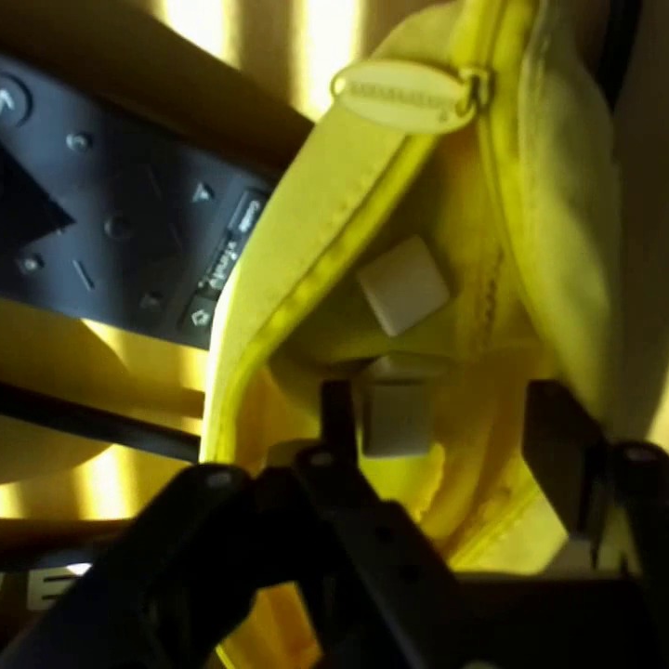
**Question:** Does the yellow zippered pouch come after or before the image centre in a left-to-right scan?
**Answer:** after

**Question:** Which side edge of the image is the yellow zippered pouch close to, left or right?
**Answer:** right

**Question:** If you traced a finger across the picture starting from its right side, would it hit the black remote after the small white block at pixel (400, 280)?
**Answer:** yes

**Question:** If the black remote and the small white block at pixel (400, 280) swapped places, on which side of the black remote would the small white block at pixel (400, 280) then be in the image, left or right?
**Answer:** left

